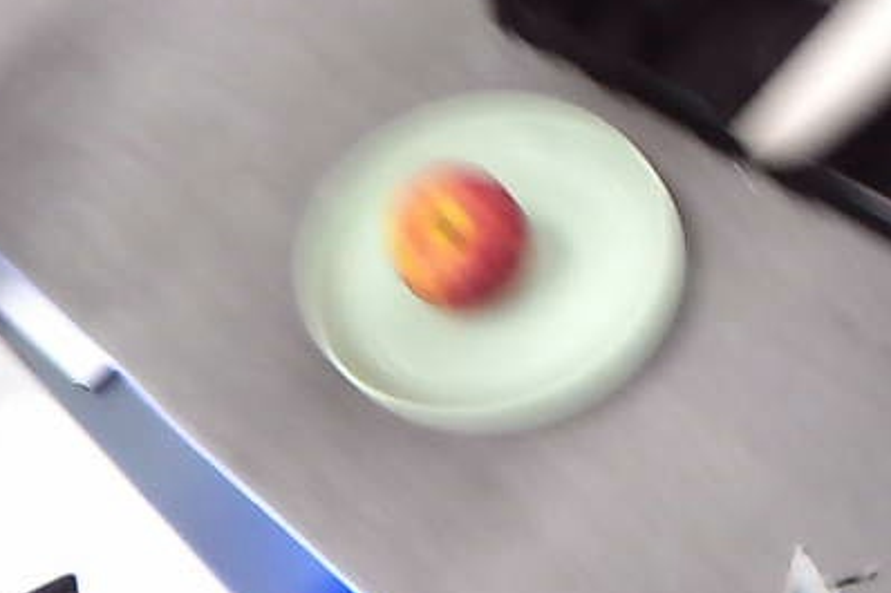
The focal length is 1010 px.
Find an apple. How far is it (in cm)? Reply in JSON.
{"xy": [457, 236], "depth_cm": 49.4}
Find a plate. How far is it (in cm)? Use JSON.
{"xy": [598, 300], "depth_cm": 53.7}
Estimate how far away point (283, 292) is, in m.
0.58
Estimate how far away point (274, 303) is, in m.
0.58
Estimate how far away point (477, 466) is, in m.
0.51
